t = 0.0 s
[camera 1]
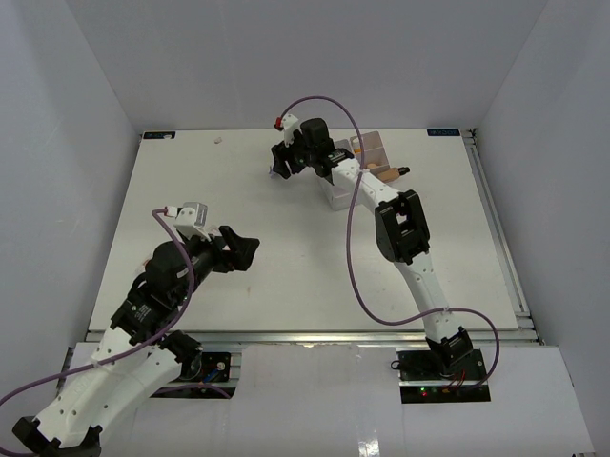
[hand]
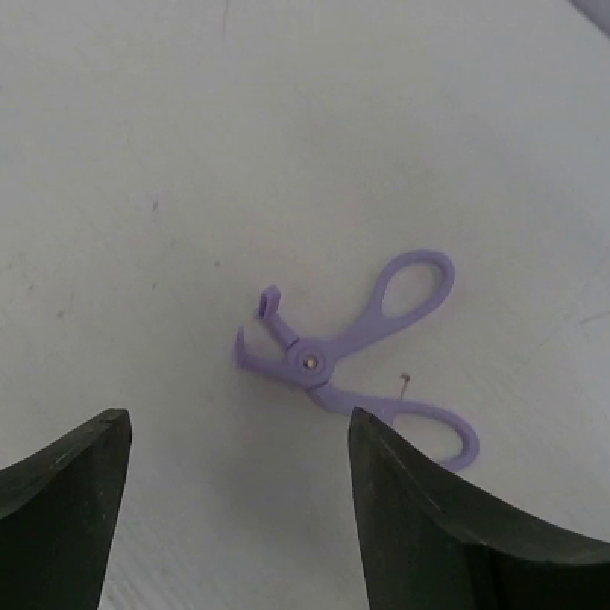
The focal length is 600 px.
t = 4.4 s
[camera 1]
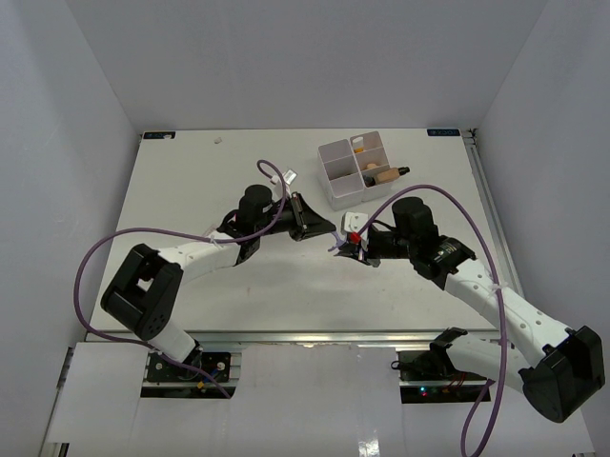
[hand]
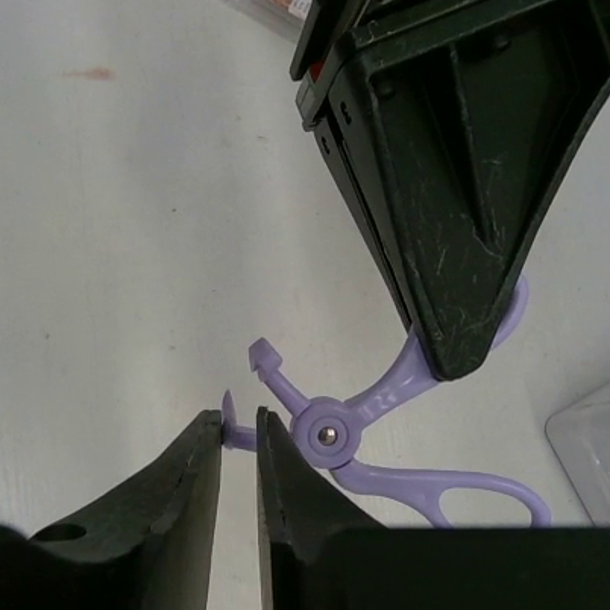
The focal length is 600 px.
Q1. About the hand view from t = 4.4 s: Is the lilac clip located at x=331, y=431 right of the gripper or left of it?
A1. Right.

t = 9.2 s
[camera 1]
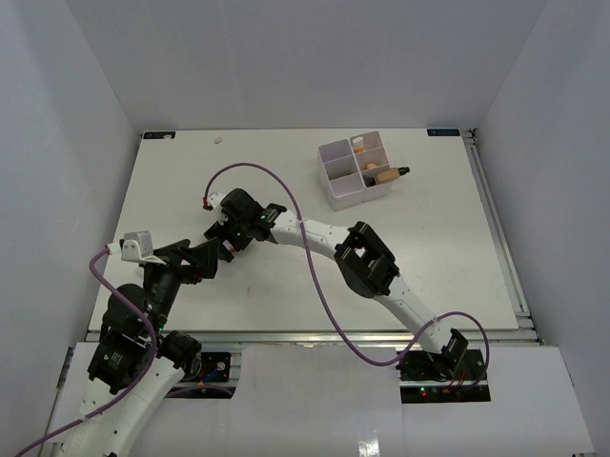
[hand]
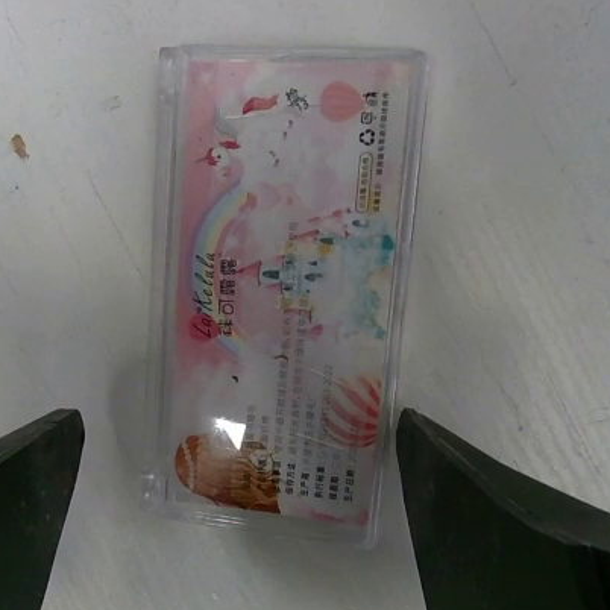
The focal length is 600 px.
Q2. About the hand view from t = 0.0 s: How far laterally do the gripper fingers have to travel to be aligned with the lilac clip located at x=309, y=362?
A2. 0.023 metres right.

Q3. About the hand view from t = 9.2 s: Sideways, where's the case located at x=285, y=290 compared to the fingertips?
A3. 0.012 metres right.

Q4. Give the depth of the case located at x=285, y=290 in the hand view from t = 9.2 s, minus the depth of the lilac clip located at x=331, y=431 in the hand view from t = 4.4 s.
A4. -0.025 metres.

